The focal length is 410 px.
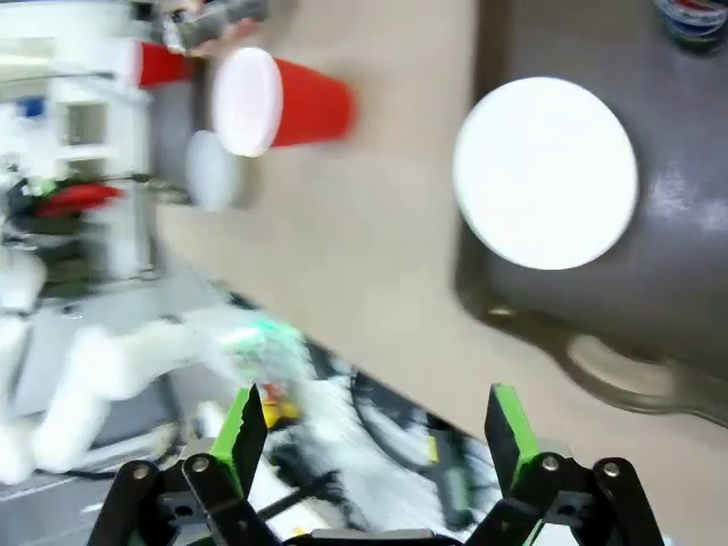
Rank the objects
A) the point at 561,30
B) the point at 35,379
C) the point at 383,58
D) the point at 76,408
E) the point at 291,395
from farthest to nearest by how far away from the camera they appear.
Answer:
1. the point at 35,379
2. the point at 291,395
3. the point at 76,408
4. the point at 383,58
5. the point at 561,30

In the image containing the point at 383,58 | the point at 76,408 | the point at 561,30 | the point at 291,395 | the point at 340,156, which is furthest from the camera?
the point at 291,395

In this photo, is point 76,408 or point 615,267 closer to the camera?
point 615,267

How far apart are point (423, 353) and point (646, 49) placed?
12.78 inches

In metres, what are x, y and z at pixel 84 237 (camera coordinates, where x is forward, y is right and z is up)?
(3.160, -2.568, 0.410)

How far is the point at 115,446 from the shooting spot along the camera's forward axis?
3499 mm

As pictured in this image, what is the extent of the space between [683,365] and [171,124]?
0.903 metres

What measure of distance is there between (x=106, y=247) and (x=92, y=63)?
5.597ft

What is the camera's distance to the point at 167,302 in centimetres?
385.2

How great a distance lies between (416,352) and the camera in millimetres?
400

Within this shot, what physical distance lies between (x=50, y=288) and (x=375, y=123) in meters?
3.839

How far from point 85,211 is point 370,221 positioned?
3723 millimetres

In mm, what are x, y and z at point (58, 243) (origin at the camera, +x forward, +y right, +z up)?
(2974, -2750, 341)

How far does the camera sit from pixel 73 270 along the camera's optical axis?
10.241 feet

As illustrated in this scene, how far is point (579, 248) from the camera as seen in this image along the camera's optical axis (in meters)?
0.215

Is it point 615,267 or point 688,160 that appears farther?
point 615,267

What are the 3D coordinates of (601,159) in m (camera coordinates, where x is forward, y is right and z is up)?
(0.194, 0.130, 0.067)

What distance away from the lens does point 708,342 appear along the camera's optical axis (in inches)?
7.99

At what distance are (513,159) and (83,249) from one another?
399.4 centimetres

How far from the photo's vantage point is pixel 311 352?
761mm

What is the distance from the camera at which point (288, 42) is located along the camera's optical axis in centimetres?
43.8

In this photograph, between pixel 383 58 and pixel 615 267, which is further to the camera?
pixel 383 58

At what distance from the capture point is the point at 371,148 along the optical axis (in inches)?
15.27
